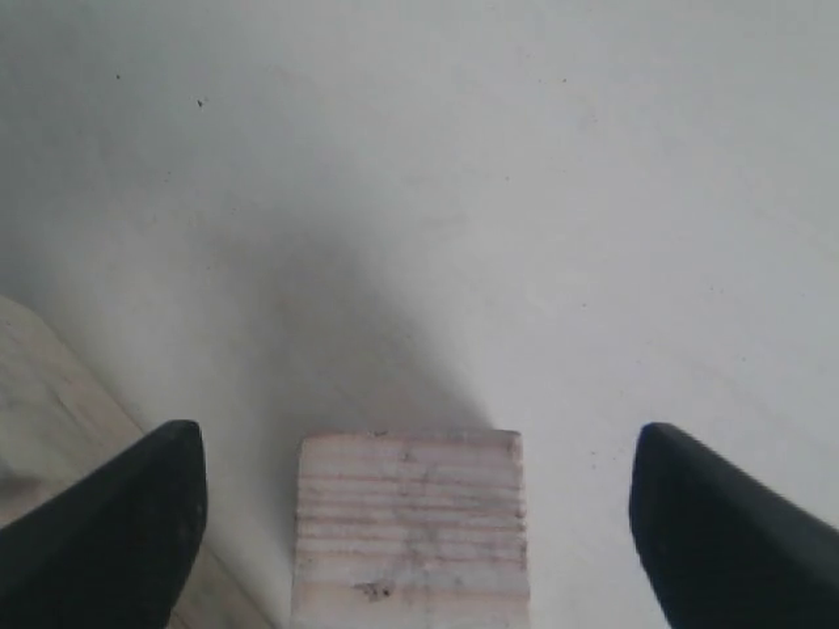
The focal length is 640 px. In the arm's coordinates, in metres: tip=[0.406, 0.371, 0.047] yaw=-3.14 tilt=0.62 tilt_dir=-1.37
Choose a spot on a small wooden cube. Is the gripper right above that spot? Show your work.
Small wooden cube: pixel (412, 540)
Where the gripper would land: (426, 460)
Gap right in the picture ≈ -0.003 m
Gap up in the picture ≈ -0.016 m
Picture right, in the arm's axes = (cos(yaw), sin(yaw)) = (cos(-3.14), sin(-3.14)) = (-1.000, -0.002)
Picture up, in the arm's axes = (-sin(yaw), cos(yaw)) = (0.002, -1.000)
Move = gap right × picture right + gap up × picture up = -0.003 × (-1.000, -0.002) + (-0.016) × (0.002, -1.000) = (0.003, 0.016) m
Target = tip + move = (0.406, 0.371) + (0.003, 0.016) = (0.409, 0.387) m
Distance to move = √(0.003² + 0.016²) = 0.016 m
Lined up (within 0.02 m)? 0.016 < 0.02, so yes
